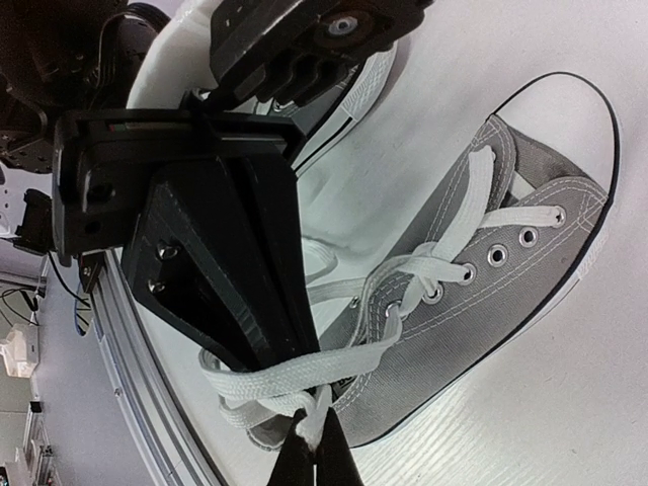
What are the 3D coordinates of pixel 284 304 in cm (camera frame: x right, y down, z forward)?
(-1.0, 1.8, 10.3)

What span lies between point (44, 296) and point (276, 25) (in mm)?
862

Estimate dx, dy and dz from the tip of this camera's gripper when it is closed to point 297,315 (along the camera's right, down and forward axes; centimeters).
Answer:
(-0.8, -3.0, 0.9)

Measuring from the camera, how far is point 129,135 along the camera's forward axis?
88 millimetres

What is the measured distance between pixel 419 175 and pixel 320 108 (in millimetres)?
81

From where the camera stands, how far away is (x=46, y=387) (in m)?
0.55

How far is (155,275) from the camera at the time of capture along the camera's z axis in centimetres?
11.2

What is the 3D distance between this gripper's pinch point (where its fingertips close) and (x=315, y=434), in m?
0.02

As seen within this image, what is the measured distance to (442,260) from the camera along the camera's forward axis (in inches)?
5.20

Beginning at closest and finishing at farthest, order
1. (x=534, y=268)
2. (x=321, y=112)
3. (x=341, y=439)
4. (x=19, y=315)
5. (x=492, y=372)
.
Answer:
(x=341, y=439), (x=534, y=268), (x=492, y=372), (x=321, y=112), (x=19, y=315)

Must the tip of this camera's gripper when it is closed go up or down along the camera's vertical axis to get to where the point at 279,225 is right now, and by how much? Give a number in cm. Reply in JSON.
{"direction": "up", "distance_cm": 5.7}

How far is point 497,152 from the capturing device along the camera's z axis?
14.6 centimetres

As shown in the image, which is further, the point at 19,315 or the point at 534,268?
the point at 19,315

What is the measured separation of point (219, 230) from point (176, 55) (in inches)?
2.20

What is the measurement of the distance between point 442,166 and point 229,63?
0.541 ft

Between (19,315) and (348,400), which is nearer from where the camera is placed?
(348,400)

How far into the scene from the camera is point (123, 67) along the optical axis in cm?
12.8

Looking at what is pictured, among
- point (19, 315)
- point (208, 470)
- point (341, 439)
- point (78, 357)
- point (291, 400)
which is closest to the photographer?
point (341, 439)

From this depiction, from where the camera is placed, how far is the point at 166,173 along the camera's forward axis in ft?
0.29

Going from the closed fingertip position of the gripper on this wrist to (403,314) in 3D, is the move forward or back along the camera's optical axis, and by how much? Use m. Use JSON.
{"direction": "forward", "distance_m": 0.043}

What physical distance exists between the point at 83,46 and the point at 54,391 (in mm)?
695

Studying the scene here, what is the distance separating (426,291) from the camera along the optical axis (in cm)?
13.9

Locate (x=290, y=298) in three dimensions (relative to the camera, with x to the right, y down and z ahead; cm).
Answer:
(-0.8, 1.6, 10.3)

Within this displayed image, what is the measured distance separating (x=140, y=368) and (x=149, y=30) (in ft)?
1.08

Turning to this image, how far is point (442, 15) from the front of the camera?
8.97 inches

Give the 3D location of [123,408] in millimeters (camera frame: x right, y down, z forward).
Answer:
(-225, 191, 332)

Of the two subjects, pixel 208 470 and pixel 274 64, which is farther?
pixel 208 470
